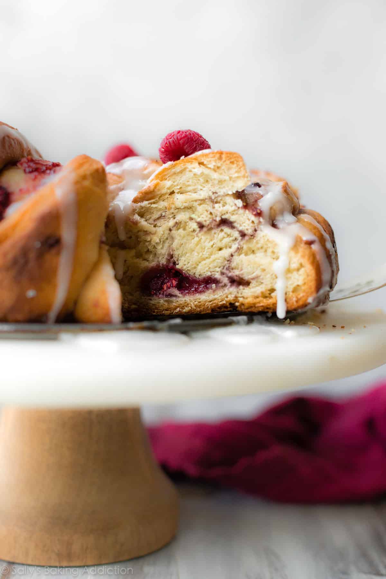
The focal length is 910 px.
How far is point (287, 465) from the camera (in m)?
0.465
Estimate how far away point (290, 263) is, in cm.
36.6
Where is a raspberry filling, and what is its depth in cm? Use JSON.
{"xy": [173, 282], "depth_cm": 38.0}
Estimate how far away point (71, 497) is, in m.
0.390
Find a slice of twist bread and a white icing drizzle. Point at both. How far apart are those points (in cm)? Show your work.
Slice of twist bread: at (213, 240), depth ≈ 38.0 cm
White icing drizzle: at (65, 239), depth ≈ 33.3 cm
Difference across the image ≈ 5.5 cm
Depth difference = 38.0 - 33.3 = 4.7 cm
Total distance = sqrt(difference across the image^2 + depth difference^2) = sqrt(5.5^2 + 4.7^2) = 7.2 cm
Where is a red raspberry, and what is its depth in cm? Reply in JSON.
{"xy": [181, 144], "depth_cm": 38.8}
